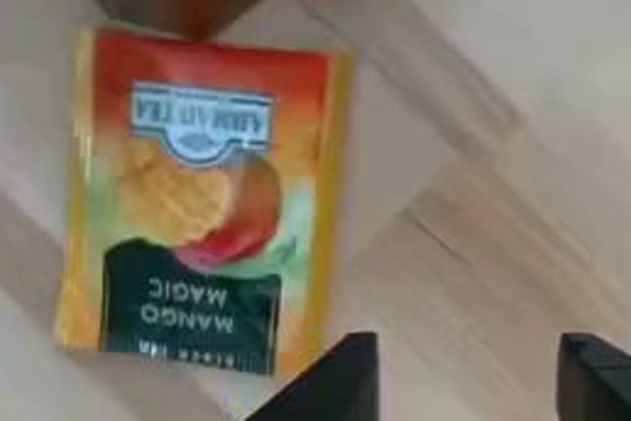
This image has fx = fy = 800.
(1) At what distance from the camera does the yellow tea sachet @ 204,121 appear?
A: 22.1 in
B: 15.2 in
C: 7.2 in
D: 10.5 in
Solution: C: 7.2 in
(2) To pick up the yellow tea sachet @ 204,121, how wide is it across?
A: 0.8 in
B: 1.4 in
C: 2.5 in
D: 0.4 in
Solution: C: 2.5 in
